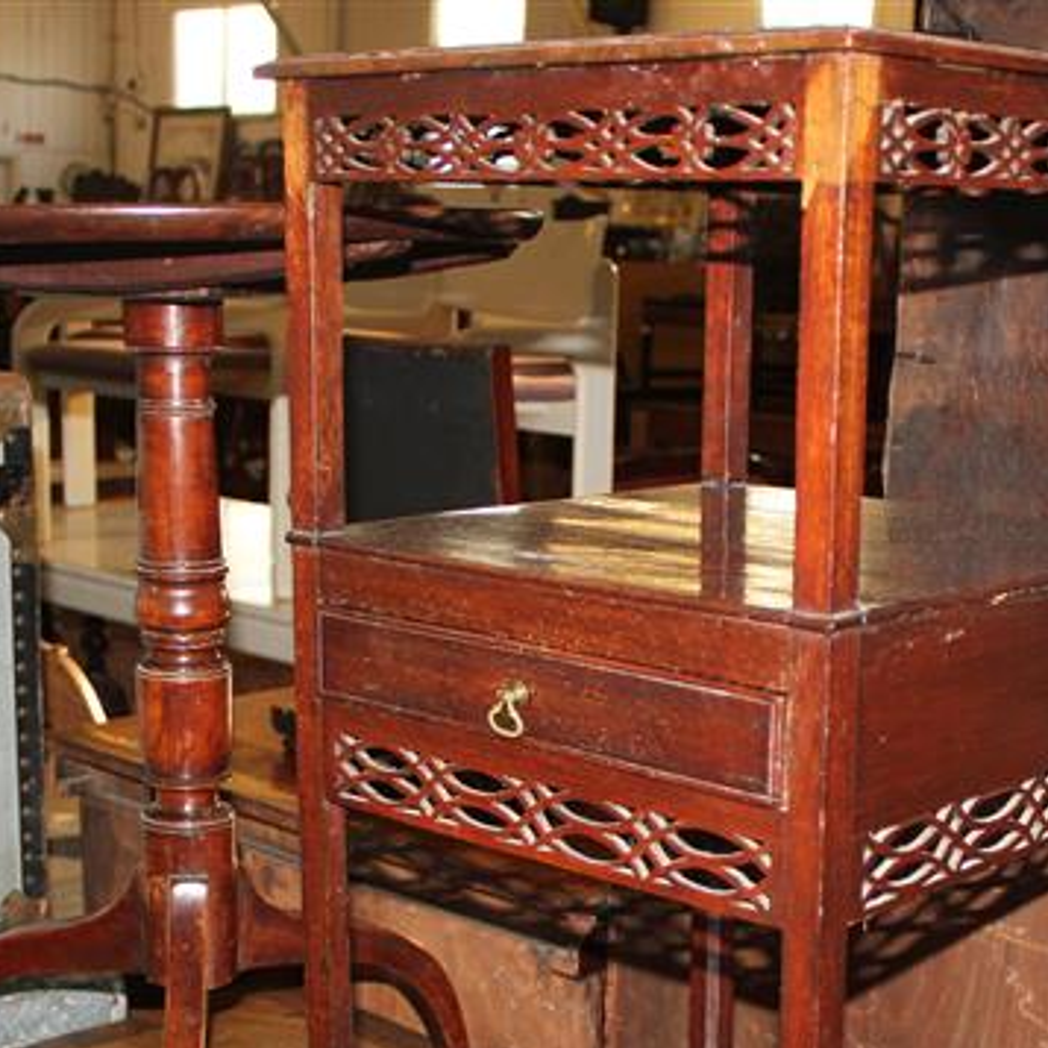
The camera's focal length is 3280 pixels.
Input: Does the point at (x=518, y=620) or the point at (x=620, y=949) sit farther from the camera?
[A] the point at (x=518, y=620)
[B] the point at (x=620, y=949)
Output: B
Input: Find the distance between the pierced fretwork panel near (x=562, y=142) and the point at (x=620, y=949).
[A] 0.89 m
[B] 1.27 m
[C] 1.81 m
[D] 0.63 m
Output: A
Input: distance camera the pierced fretwork panel near (x=562, y=142)
[A] 0.80 m
[B] 1.62 m
Output: B
Input: Judge whether the drawer near (x=559, y=703) lies more than 0.8 m away from the camera.
[A] Yes
[B] No
Output: A
